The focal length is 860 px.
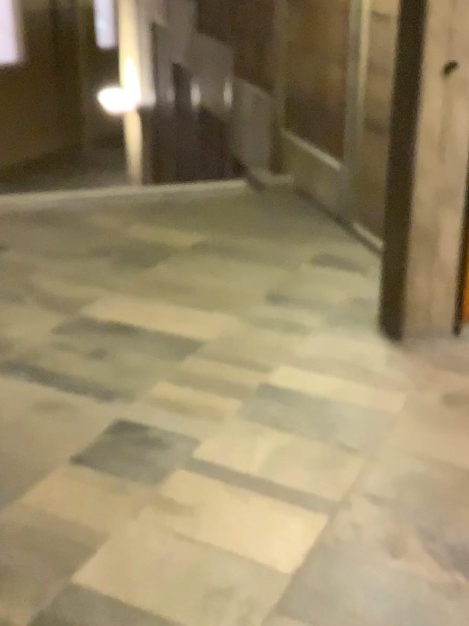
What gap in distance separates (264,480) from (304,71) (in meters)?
2.85

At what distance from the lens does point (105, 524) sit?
2202 millimetres

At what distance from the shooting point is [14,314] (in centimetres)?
342

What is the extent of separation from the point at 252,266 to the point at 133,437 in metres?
1.49

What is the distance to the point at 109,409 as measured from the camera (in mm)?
2736

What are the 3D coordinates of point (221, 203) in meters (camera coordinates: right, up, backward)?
(-0.08, 0.62, -4.84)

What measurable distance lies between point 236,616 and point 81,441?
829 millimetres

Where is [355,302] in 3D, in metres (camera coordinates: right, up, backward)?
(0.49, 0.05, -3.52)

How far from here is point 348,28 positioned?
417 centimetres

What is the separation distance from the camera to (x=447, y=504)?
90.8 inches

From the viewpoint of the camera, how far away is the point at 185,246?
4.17 metres

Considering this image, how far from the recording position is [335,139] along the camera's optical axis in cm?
443

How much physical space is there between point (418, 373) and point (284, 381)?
46 centimetres

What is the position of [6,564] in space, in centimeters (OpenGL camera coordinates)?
(-54, -59, -205)

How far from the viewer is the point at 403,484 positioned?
2381 mm

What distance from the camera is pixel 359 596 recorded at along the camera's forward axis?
6.51ft
